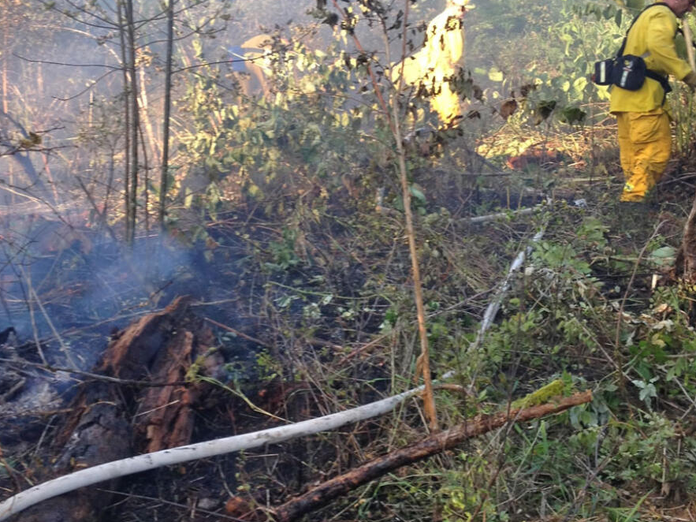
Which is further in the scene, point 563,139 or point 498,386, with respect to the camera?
point 563,139

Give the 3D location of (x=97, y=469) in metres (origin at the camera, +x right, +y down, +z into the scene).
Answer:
(-0.93, 0.77, 2.68)

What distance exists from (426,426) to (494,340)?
0.66 metres

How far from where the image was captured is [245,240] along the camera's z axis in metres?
5.68

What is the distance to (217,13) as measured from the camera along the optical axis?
4951mm

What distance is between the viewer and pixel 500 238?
516 cm

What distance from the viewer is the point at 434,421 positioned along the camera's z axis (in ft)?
9.27

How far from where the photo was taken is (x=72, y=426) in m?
3.34

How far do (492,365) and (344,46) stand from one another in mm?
6702

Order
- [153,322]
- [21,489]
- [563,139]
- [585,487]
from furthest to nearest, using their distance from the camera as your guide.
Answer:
1. [563,139]
2. [153,322]
3. [21,489]
4. [585,487]

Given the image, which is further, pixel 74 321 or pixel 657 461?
pixel 74 321

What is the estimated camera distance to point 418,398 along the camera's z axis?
316cm

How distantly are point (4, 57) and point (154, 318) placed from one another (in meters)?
6.04

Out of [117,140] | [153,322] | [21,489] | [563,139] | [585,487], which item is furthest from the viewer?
[563,139]

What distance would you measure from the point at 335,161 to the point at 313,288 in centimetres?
149

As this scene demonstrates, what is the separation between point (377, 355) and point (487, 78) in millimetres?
8790

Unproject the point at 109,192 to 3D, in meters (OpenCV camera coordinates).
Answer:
(-1.85, -0.53, 5.57)

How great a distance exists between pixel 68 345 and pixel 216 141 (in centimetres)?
262

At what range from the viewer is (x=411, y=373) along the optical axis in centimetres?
345

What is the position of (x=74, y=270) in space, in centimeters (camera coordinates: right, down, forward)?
(-198, 7, 521)

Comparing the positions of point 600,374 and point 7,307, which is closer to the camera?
point 600,374

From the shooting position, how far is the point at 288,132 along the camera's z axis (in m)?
6.04

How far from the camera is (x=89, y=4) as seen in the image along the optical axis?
479 centimetres
